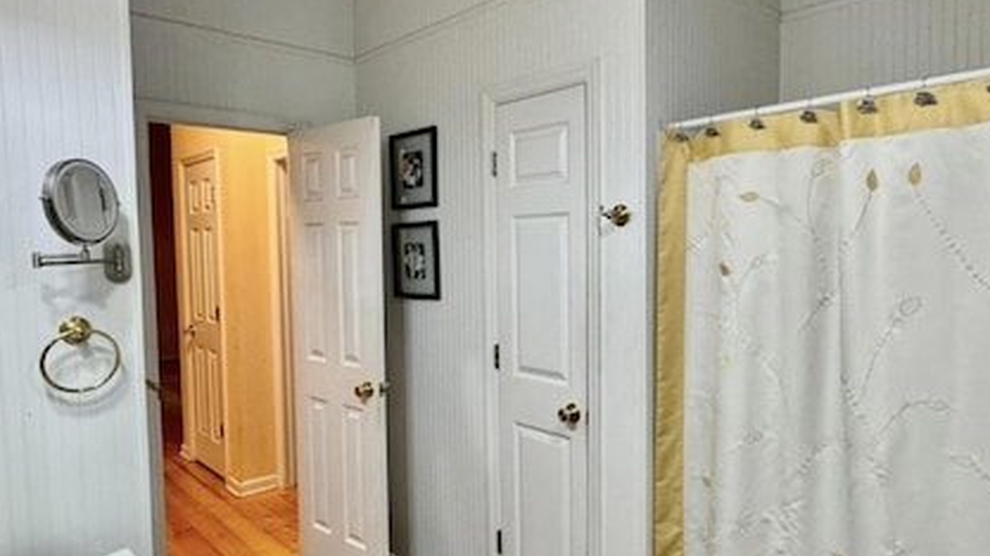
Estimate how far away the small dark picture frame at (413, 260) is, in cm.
273.0
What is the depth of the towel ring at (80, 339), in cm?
158.9
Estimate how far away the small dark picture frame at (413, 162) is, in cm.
269.9
